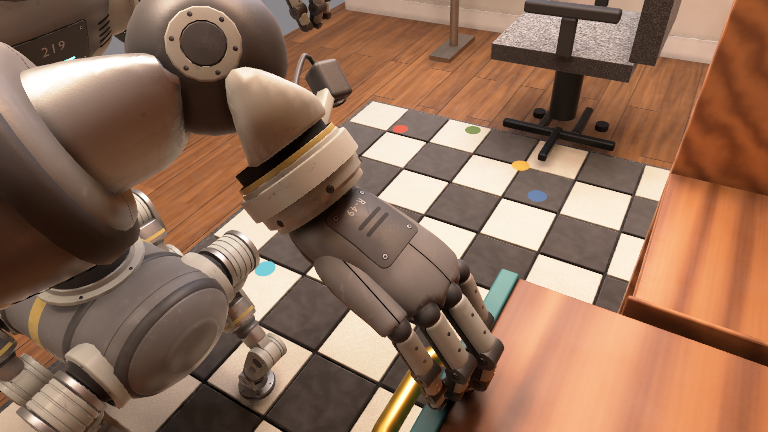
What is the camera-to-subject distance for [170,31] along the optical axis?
8.24 inches

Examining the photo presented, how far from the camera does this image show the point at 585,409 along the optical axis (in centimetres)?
29.4

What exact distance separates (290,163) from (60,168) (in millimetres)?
90

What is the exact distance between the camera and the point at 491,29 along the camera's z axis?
3208mm

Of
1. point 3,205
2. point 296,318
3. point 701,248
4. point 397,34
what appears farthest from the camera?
point 397,34

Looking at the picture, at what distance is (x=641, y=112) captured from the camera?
237.3cm

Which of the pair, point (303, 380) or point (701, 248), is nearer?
point (701, 248)

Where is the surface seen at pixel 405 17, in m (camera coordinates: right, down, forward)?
(0.146, -1.347, 3.471)

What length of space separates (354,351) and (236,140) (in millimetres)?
1356

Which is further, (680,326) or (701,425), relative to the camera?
(680,326)

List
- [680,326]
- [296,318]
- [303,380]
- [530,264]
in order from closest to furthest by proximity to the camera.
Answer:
[680,326]
[303,380]
[296,318]
[530,264]

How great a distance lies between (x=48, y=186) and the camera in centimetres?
19.0

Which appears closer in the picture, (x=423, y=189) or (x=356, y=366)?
(x=356, y=366)

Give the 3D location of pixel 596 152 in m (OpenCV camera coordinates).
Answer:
(0.883, -0.264, 2.127)

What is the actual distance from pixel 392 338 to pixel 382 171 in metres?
1.858

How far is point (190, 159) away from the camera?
2298 mm

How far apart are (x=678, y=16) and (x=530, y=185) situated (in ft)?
4.939

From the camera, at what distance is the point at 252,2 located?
8.96 inches

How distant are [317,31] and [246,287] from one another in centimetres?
227.7

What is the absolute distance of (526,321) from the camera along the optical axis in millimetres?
343

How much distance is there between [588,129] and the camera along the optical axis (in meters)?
2.290

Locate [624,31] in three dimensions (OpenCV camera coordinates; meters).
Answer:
(0.870, -0.668, 1.851)

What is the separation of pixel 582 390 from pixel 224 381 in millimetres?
1265
